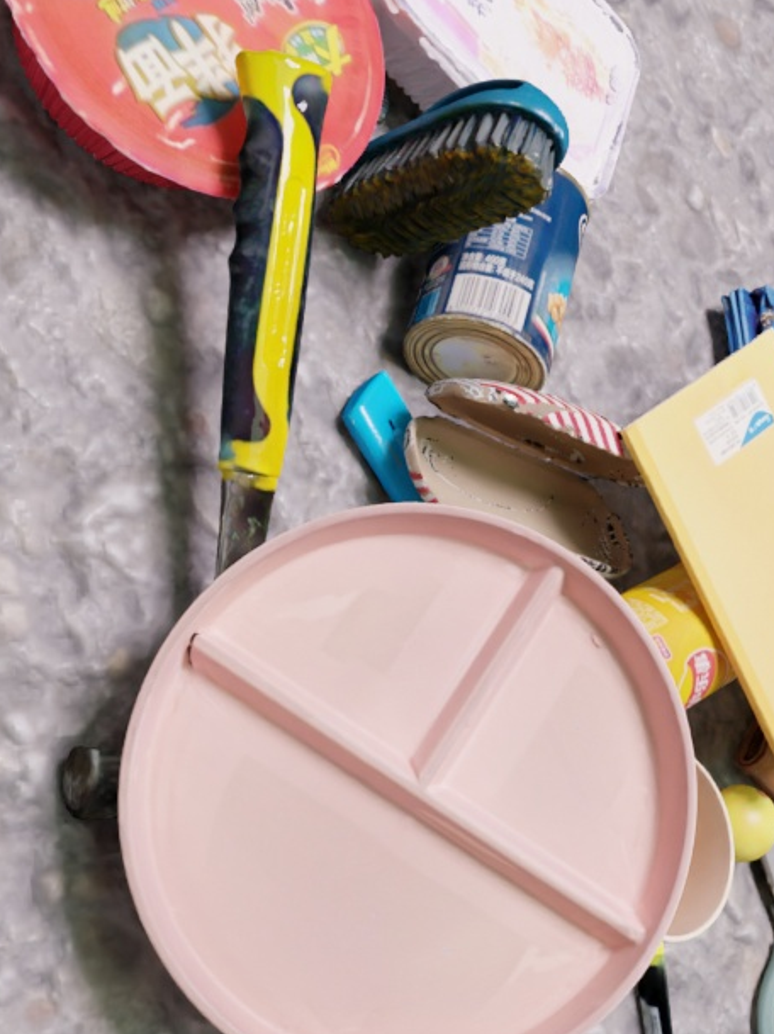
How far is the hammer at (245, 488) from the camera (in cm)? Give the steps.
Edge pixels: (298, 57), (109, 817)
True span across the line of sight ≈ 33.1 cm
Span in the image = √((298 − 109)² + (817 − 57)²) = 783 px
Focal length ≈ 1560 px
Distance = focal length × true span ÷ span in the image = 1560 × 33.1 ÷ 783 = 65.9 cm
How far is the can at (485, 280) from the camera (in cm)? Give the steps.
Edge pixels: (560, 171), (507, 383)
True span across the line of sight ≈ 11.2 cm
Span in the image = √((560 − 507)² + (383 − 171)²) = 219 px
Distance = focal length × true span ÷ span in the image = 1560 × 11.2 ÷ 219 = 79.8 cm
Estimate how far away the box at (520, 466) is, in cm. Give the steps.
Edge pixels: (403, 447), (629, 541)
True span across the line of sight ≈ 12.2 cm
Span in the image = √((629 − 403)² + (541 − 447)²) = 245 px
Distance = focal length × true span ÷ span in the image = 1560 × 12.2 ÷ 245 = 77.7 cm
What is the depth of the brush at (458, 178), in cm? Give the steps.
Edge pixels: (319, 218), (565, 123)
True span across the line of sight ≈ 12.7 cm
Span in the image = √((565 − 319)² + (218 − 123)²) = 264 px
Distance = focal length × true span ÷ span in the image = 1560 × 12.7 ÷ 264 = 75.0 cm
